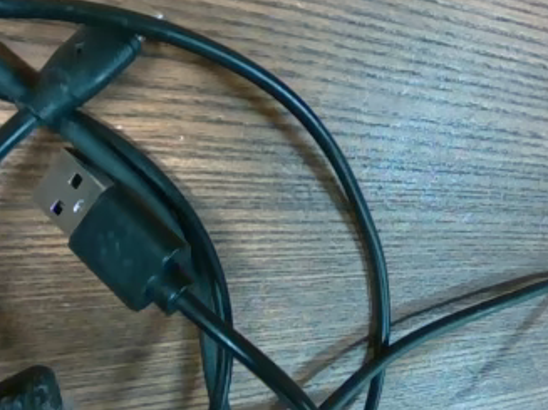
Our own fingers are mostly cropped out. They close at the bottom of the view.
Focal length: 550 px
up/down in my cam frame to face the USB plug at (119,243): up
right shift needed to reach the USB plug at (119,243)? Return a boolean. false
